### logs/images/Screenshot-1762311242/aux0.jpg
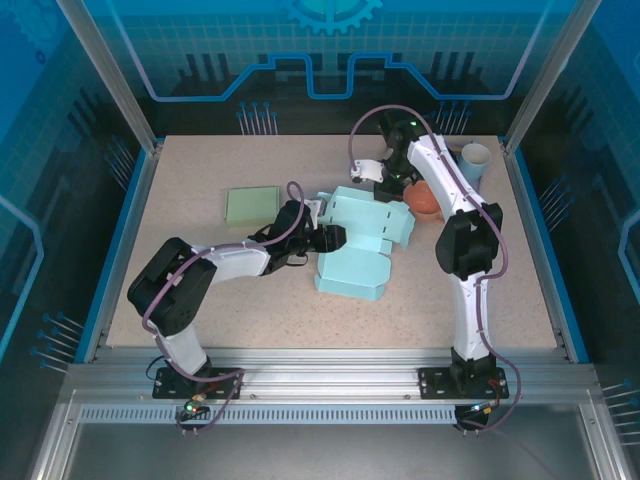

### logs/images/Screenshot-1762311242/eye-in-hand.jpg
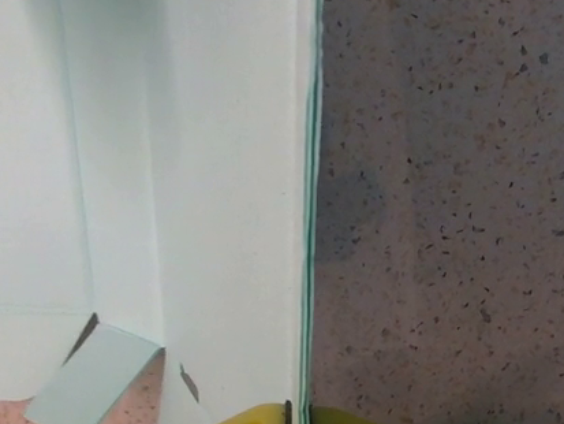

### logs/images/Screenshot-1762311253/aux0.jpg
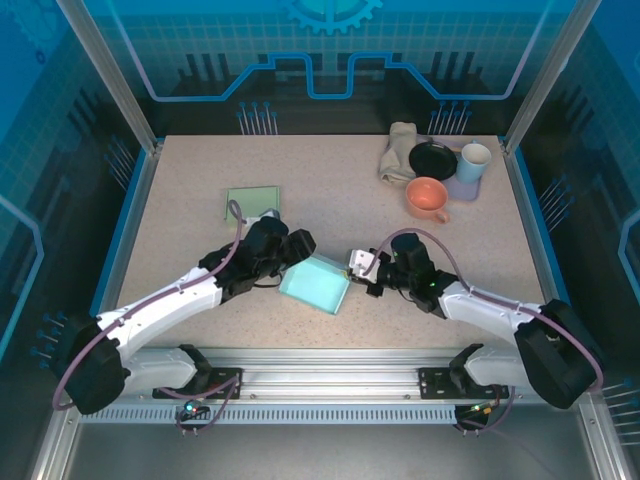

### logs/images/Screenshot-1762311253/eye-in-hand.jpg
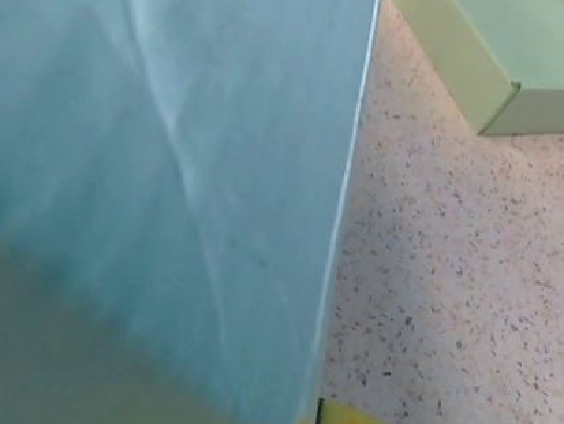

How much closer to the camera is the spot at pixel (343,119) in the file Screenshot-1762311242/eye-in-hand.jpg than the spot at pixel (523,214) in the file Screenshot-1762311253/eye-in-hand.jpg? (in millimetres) 89 millimeters
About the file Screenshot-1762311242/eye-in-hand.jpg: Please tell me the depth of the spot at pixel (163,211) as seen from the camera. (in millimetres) 198 millimeters
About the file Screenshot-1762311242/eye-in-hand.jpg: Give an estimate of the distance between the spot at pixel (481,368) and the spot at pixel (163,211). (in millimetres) 153 millimeters
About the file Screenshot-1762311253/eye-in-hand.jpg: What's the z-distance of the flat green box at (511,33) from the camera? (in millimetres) 342 millimeters
